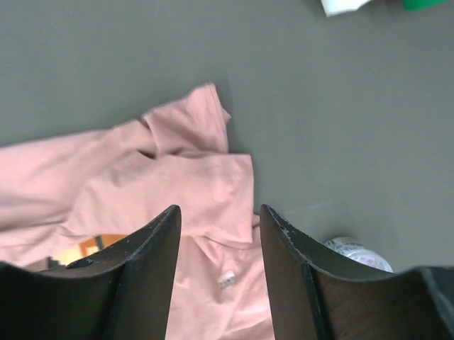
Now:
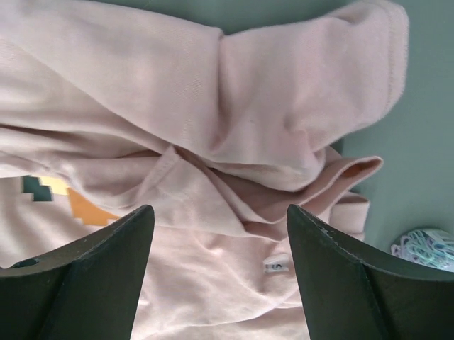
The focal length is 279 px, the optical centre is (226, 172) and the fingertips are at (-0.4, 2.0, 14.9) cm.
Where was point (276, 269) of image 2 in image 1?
[226, 283]
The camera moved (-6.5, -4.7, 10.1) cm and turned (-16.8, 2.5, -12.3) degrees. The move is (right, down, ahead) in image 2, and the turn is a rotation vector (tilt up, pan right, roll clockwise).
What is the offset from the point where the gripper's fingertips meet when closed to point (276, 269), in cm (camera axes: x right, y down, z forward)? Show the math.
Match in image 1: (226, 283)
Lens distortion: small
With the camera's turn undone = (226, 283) rotated by (16.8, -2.5, 12.3) degrees = (201, 193)
Parallax in y = 193 - 269 = -76 px
Pixels from centre = 193 - 172 = 21 px
Depth = (focal length × move down - pixels from centre × move ahead) / parallax = (279 × (-4.7) - 21 × 10.1) / (-76) = (-1311.3 - 212.1) / (-76) = -1523.4 / (-76) = 20.0 cm
Right of the camera = (x - centre x) × depth / focal length = (276 - 226) × 20.0 / 279 = 3.6 cm
Down from the camera = (y - centre y) × depth / focal length = (269 - 172) × 20.0 / 279 = 7.0 cm
From the fingertips = (right, down, depth) - fingertips = (3.6, 7.0, 20.0) - (-0.4, 2.0, 14.9) = (4.0, 5.0, 5.1) cm
Would the fingertips close on that exact spot? no
